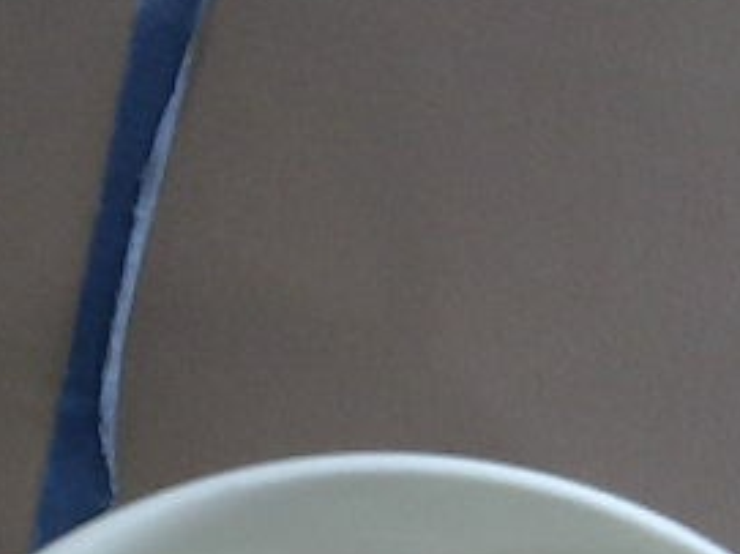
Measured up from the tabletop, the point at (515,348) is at 0.0 cm.
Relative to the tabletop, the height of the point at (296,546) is 2.1 cm.
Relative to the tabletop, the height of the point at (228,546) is 2.3 cm.
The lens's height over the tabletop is 16.9 cm.
